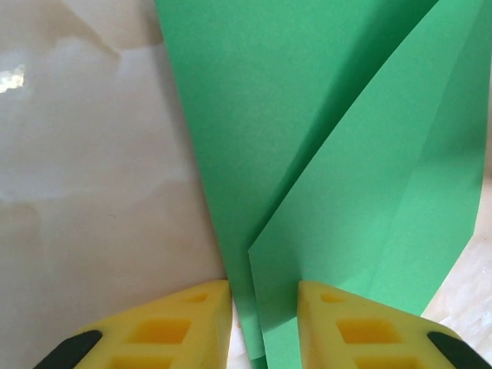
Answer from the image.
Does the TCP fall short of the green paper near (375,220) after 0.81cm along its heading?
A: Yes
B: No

A

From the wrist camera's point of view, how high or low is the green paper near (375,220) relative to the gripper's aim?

Up by 1.2cm

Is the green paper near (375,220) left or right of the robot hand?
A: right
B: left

A

